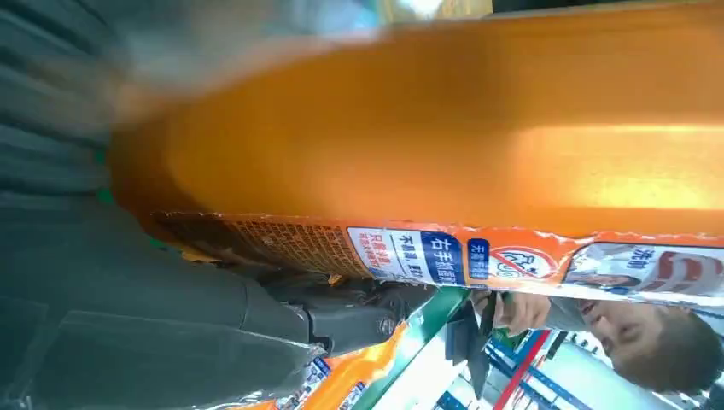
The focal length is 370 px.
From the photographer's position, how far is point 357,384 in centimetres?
39.6
